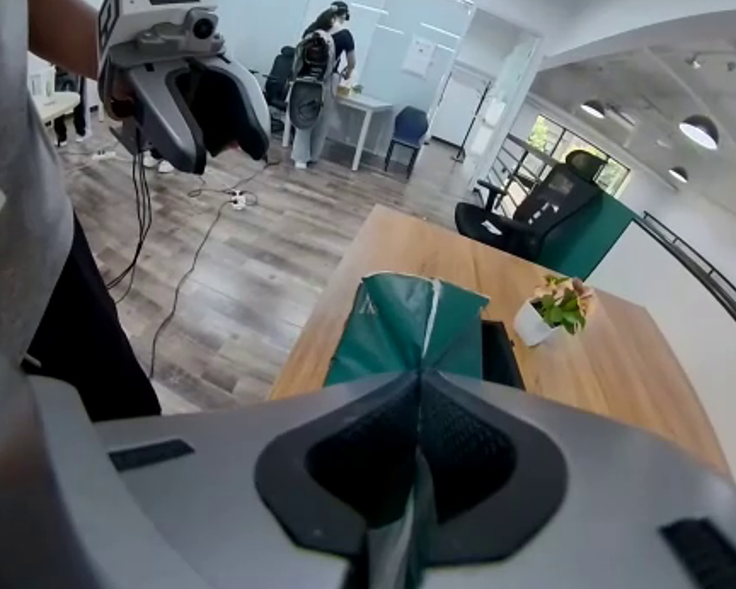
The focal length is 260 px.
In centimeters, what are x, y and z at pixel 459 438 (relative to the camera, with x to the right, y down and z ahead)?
(3.0, 5.3, 8.5)

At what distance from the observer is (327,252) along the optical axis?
172.4cm

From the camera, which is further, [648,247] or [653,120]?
[653,120]

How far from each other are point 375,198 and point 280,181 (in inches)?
36.52

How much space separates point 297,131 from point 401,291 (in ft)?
9.798

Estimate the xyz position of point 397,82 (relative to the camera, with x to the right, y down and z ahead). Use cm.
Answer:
(27.2, -279.9, 271.1)

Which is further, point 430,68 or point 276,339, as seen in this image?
point 430,68

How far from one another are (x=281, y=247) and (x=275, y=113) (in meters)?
2.735

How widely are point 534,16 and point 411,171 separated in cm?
269.2

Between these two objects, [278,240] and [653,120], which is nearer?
[278,240]

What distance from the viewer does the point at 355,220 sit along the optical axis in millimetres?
2072

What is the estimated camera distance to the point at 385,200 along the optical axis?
2478mm

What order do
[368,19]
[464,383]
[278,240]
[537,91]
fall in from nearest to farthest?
[464,383] < [278,240] < [368,19] < [537,91]

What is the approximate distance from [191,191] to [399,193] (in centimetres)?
200.0

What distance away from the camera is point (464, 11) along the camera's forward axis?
186.3 cm

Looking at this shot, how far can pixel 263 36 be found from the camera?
8.621ft

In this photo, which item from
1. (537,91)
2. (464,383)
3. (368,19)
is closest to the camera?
(464,383)

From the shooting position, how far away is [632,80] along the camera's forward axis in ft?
6.353

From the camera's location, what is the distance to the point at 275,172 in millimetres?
2329

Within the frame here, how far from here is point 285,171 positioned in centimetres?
240.5

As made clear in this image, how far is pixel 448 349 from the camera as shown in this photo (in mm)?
128

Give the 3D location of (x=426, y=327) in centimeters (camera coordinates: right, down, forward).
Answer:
(3.0, 1.8, 13.4)

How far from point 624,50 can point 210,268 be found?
343.5 cm
